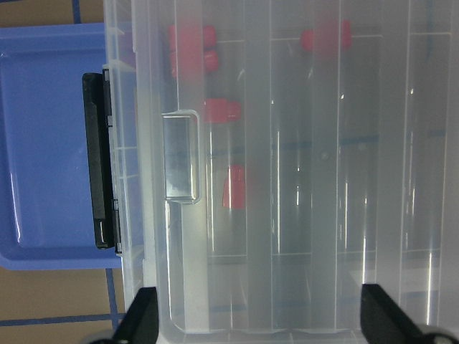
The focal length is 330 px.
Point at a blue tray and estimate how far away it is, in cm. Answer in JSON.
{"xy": [42, 143], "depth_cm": 47.6}
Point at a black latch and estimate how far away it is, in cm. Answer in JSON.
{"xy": [100, 160], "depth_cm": 32.6}
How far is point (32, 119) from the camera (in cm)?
47.3
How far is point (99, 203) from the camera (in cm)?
33.2
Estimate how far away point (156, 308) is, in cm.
14.5
